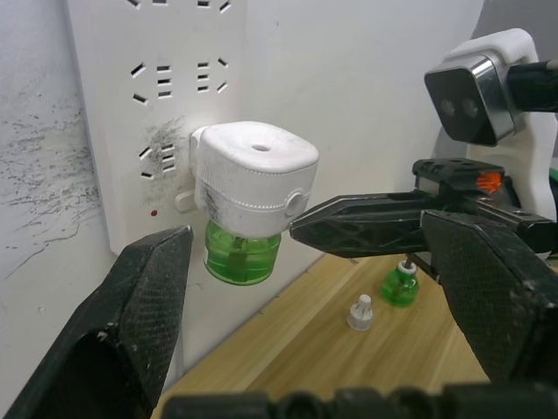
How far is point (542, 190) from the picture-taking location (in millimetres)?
161

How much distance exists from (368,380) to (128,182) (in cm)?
31.9

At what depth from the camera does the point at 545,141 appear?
154 mm

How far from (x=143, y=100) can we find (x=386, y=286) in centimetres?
38.8

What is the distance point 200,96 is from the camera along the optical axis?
7.20 inches

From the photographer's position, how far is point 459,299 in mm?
84

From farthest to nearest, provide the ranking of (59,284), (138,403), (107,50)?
(59,284)
(107,50)
(138,403)

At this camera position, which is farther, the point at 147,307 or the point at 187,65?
the point at 187,65

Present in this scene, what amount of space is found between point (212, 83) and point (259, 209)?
7.7cm

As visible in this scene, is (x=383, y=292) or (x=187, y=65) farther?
(x=383, y=292)

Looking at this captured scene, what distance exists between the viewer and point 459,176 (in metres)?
0.17

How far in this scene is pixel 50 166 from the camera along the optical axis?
6.52 inches

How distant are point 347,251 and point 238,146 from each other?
0.07 metres

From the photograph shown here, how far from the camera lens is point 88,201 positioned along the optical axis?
18.8cm

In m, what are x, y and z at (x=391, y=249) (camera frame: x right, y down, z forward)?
(0.052, 0.018, 0.161)

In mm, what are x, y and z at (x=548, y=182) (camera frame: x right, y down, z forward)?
(127, -13, 162)

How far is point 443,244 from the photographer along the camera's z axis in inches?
3.74

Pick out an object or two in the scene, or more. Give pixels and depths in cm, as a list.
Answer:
- small white cap (360, 311): 41.1 cm
